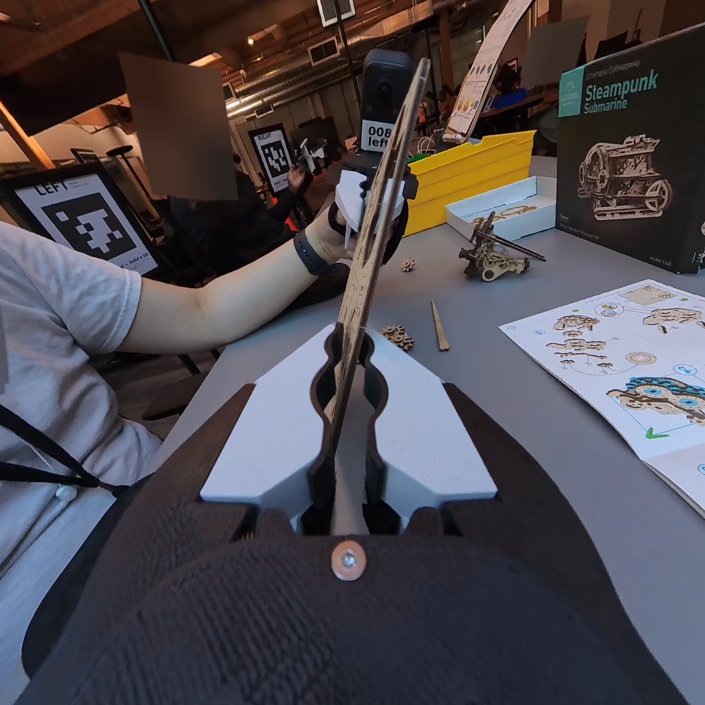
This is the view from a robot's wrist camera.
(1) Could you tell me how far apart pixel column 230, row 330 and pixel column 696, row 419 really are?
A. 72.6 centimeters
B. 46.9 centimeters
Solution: B
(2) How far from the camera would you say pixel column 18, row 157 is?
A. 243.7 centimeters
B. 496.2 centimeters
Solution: B
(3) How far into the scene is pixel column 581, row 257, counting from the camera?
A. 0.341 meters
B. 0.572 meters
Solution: A
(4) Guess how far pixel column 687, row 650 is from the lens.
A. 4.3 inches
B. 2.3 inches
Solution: A
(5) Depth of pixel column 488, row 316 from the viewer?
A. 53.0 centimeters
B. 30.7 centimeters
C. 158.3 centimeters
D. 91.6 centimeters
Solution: B
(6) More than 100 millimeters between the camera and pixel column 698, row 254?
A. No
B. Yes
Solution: B
